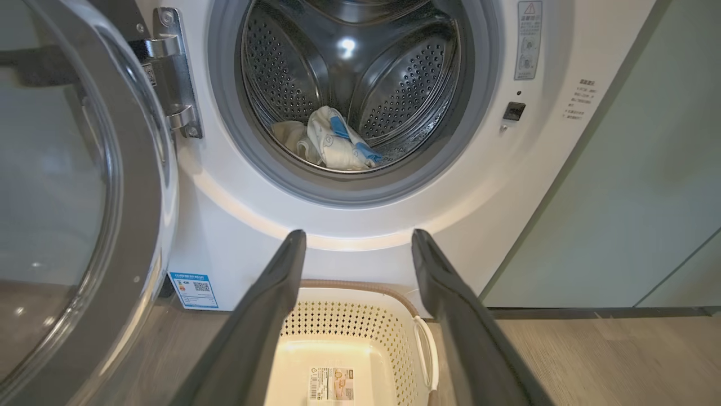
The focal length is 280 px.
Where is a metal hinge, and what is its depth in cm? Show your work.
Location: (161, 54)
Opposite edges: (152, 19), (175, 133)
Size in the image = sqrt((175 - 152)^2 + (133 - 19)^2) = 116 px
Real size: about 11.3 cm
Distance from the camera = focal length * real size / size in the image = 280 * 11.3 / 116 = 27.3 cm
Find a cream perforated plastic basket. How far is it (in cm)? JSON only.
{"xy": [354, 327], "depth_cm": 54.4}
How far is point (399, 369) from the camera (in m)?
0.485
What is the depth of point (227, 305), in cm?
54.6
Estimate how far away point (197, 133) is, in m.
0.335
